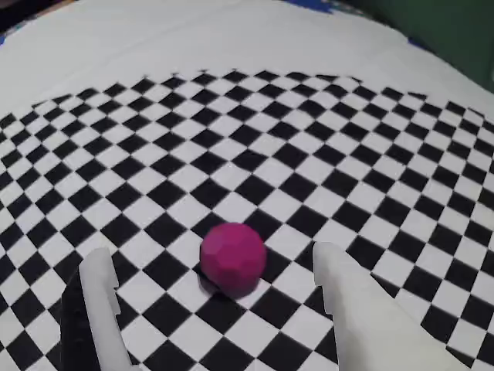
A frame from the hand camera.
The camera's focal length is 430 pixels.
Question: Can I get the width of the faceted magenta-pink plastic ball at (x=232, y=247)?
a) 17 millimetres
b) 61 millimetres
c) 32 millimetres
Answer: c) 32 millimetres

